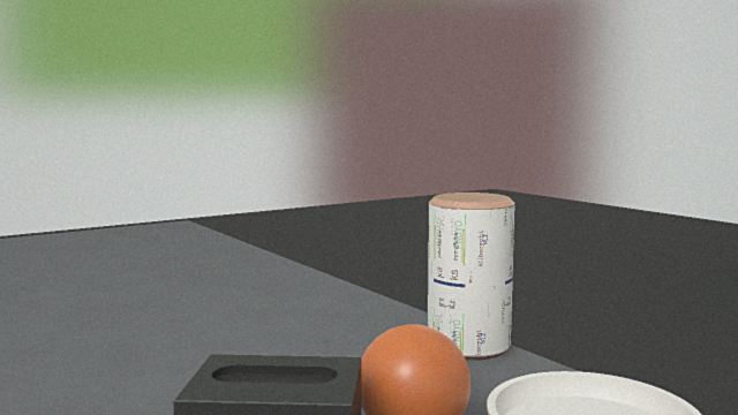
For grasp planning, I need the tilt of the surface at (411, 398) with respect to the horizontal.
about 83 deg
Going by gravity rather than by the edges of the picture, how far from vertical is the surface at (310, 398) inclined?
about 89 deg
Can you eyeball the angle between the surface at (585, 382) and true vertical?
about 10 deg
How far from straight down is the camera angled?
about 81 deg
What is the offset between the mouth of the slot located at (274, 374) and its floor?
about 0.004 meters
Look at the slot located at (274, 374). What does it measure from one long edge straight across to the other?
about 0.023 meters
